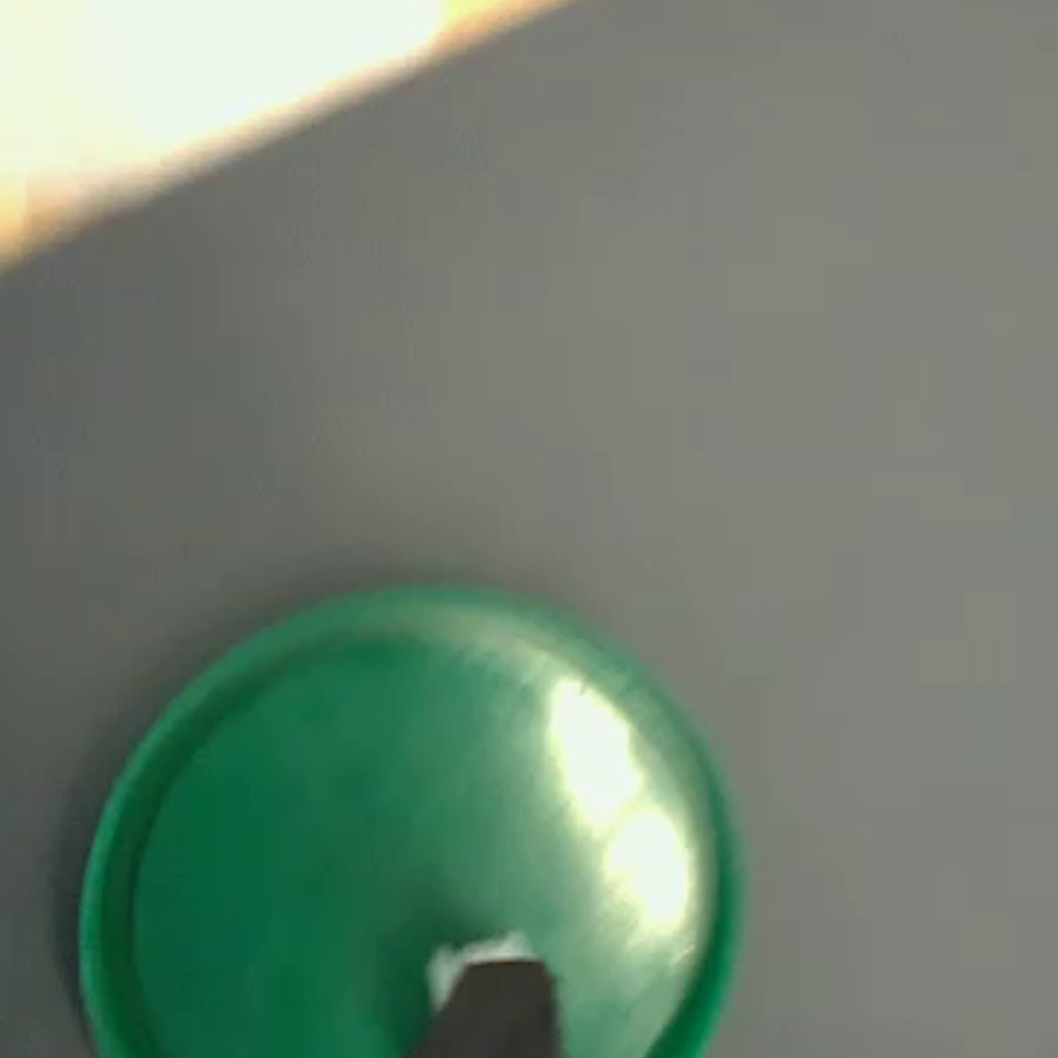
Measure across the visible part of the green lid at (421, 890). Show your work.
Real size ≈ 8.8 cm
Opposite edges: (78, 931), (733, 854)
Apparent size = √((733 − 78)² + (931 − 854)²) = 660 px
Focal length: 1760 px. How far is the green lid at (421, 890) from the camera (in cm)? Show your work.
Distance from the camera = focal length × real size / apparent size = 1760 × 8.8 / 660 = 23.5 cm
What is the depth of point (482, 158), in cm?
24.0
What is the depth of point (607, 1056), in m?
0.256
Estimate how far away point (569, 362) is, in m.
0.246
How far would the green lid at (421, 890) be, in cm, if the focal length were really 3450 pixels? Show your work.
Distance from the camera = focal length × real size / apparent size = 3450 × 8.8 / 660 = 46.0 cm
